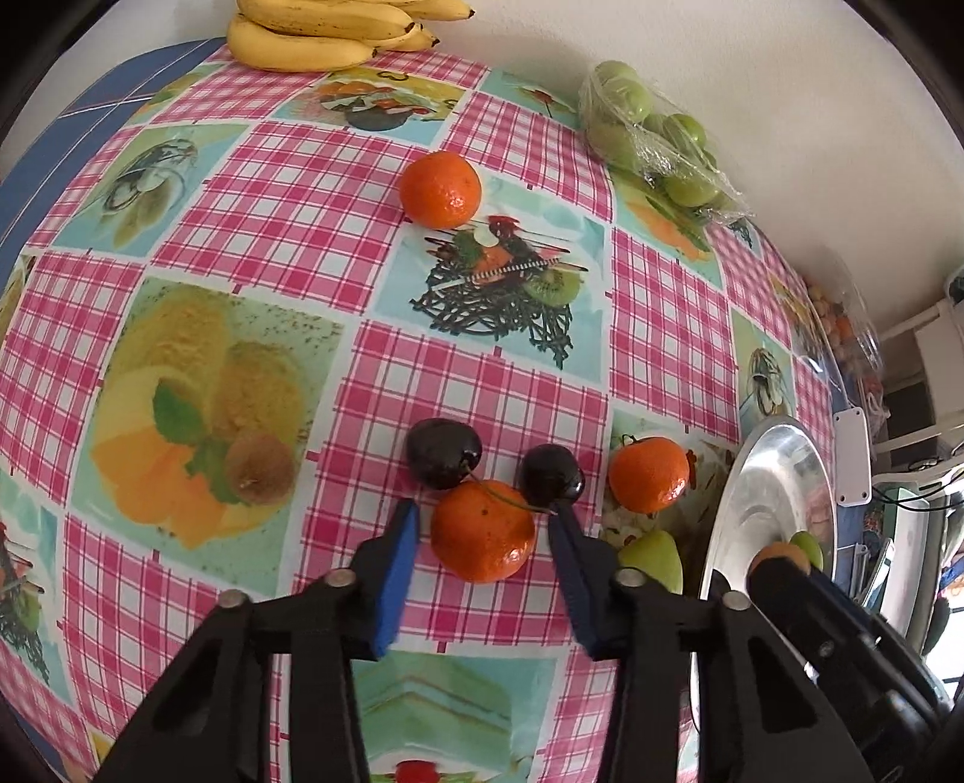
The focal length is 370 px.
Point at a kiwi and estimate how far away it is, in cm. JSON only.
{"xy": [553, 286], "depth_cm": 18.5}
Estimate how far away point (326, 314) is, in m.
0.14
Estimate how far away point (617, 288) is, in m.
0.20
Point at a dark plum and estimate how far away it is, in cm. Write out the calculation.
Pixel: (443, 450)
Opposite edges: (414, 476), (466, 424)
Span in the image = √((466 - 414)² + (476 - 424)²) = 74 px
Real span ≈ 2.6 cm
Depth = focal length × real span / span in the image = 370 × 2.6 / 74 = 13.0 cm
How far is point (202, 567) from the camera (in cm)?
10.3
